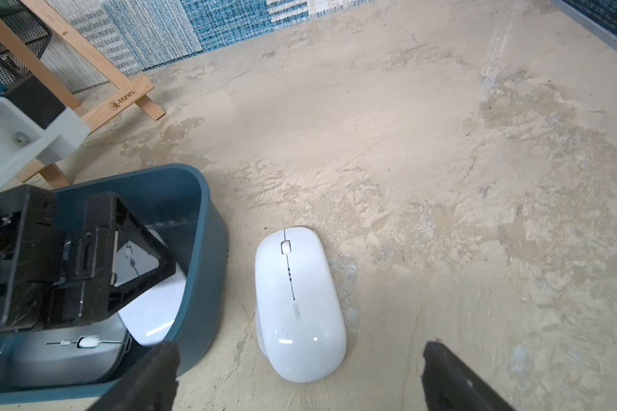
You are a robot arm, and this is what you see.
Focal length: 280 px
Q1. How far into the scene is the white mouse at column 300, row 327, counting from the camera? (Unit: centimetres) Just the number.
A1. 18.6

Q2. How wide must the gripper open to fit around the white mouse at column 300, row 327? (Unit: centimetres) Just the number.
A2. 5.9

